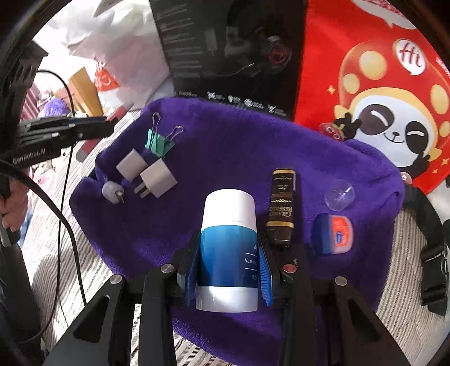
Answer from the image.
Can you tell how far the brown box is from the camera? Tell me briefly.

In camera coordinates, the brown box has a depth of 5 inches.

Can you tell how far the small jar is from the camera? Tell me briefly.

In camera coordinates, the small jar has a depth of 5 inches.

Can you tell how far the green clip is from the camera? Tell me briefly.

In camera coordinates, the green clip has a depth of 8 inches.

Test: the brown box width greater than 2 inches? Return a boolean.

false

